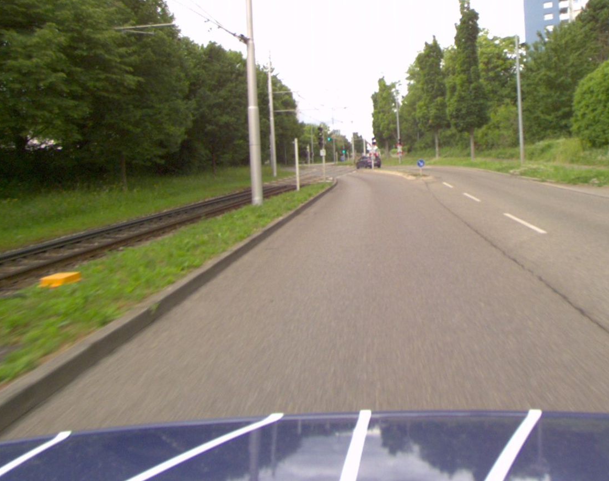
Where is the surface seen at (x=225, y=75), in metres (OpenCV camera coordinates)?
(-5.51, -11.97, 35.90)

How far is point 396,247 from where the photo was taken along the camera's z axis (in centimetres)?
880

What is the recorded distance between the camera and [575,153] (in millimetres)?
28214

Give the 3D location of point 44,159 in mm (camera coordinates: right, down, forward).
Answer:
(-13664, -4512, 28468)

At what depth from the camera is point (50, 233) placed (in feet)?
47.6

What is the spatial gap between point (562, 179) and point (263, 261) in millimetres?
14305

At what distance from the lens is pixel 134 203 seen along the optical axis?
73.1ft

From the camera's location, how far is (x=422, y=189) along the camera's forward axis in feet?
68.7

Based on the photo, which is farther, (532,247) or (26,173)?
(26,173)

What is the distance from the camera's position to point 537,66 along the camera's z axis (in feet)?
123

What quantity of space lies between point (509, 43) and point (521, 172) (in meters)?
31.7

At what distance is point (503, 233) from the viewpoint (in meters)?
9.39

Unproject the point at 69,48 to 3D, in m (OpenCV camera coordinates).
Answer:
(-9.31, -7.78, 20.58)

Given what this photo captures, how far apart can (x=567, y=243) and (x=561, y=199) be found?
7.01 m

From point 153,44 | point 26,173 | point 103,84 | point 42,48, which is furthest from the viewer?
point 26,173

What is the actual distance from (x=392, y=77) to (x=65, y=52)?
4354 centimetres

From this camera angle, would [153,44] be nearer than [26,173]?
Yes

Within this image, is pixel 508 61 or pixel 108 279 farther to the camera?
pixel 508 61

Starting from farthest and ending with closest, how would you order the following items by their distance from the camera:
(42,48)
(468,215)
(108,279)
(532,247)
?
(42,48), (468,215), (532,247), (108,279)

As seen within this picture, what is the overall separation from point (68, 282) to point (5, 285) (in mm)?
1281

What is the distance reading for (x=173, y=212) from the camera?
1966 cm

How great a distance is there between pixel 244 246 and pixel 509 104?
44853mm

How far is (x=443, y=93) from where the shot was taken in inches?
1833
